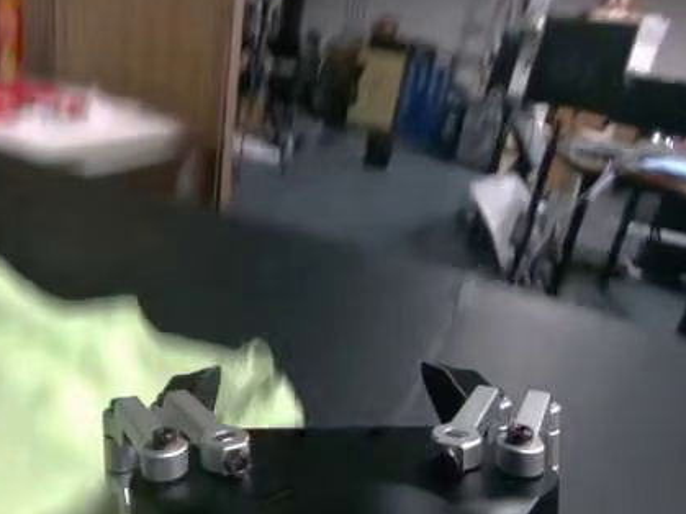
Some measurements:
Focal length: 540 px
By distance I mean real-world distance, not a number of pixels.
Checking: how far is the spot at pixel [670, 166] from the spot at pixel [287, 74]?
5.48 meters
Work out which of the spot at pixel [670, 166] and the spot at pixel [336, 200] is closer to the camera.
The spot at pixel [670, 166]
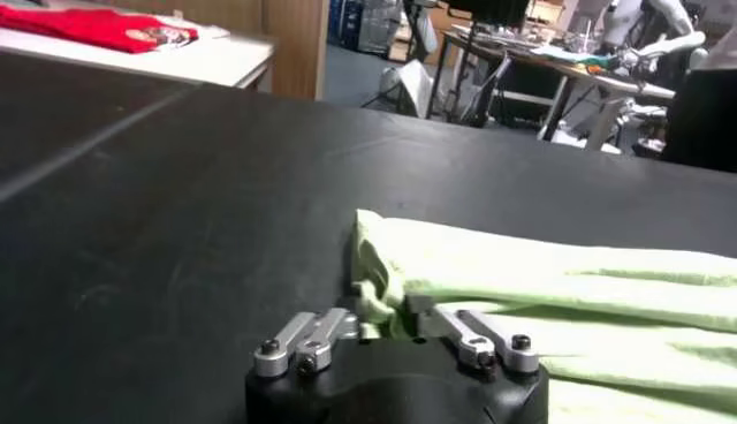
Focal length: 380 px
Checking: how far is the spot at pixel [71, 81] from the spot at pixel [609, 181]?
0.70 meters
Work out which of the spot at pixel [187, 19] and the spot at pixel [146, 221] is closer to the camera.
The spot at pixel [146, 221]
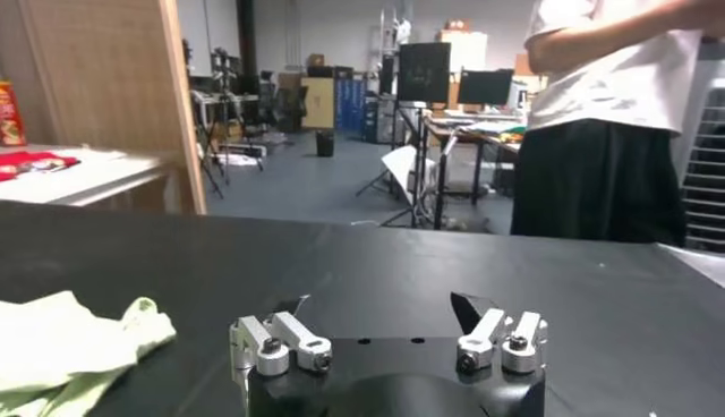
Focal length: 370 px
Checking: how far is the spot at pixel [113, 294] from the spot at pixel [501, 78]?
3.96 meters
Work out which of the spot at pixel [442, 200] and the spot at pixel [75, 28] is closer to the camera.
The spot at pixel [75, 28]
